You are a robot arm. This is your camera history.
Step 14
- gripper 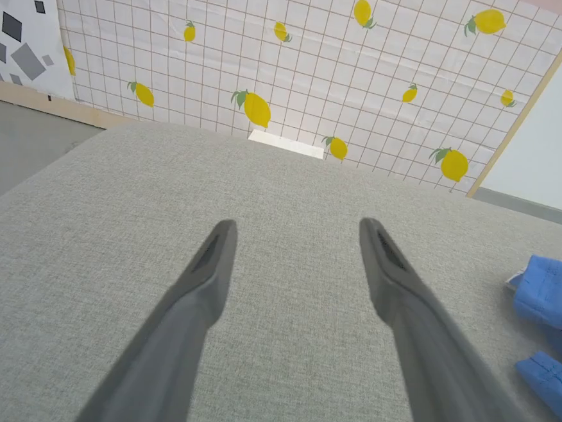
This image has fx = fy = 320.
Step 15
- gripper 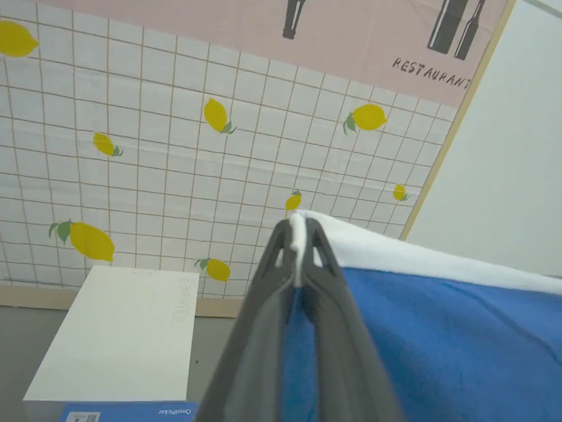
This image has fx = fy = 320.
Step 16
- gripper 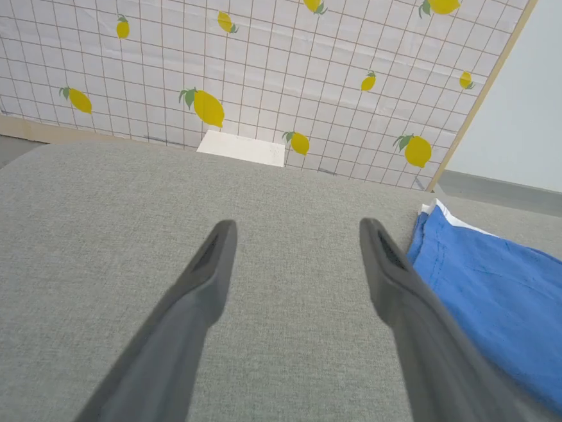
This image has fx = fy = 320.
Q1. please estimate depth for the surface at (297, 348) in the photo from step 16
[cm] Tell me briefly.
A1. 19.3 centimetres, roughly.

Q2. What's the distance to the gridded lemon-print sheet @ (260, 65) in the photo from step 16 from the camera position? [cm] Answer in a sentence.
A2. Its depth is about 73.6 centimetres.

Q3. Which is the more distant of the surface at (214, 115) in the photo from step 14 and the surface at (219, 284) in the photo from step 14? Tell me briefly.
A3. Probably the surface at (214, 115) in the photo from step 14.

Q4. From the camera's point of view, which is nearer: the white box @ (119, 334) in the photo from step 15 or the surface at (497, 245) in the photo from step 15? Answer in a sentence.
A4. The white box @ (119, 334) in the photo from step 15 is the nearer one.

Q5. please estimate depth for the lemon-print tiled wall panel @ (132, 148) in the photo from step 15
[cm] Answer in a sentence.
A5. Its depth is about 54.1 centimetres.

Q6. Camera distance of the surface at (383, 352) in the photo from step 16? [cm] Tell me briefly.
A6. Roughly 20.0 centimetres.

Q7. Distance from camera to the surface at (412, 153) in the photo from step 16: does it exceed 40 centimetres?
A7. yes

